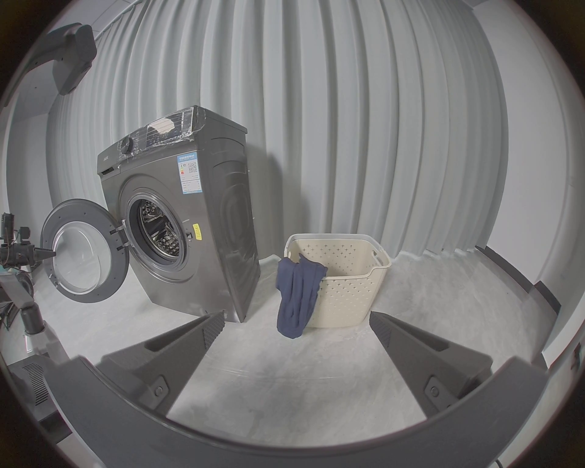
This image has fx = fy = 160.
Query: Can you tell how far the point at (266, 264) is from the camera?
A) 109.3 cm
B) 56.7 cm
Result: A) 109.3 cm
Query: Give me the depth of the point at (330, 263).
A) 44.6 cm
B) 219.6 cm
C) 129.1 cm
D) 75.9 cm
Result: D) 75.9 cm
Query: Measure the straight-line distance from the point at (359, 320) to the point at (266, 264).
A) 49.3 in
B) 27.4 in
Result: B) 27.4 in
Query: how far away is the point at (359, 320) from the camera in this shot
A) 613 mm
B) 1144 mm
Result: A) 613 mm
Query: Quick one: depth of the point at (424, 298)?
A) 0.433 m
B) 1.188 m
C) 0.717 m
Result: C) 0.717 m
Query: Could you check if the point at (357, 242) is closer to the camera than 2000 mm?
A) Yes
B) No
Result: A) Yes
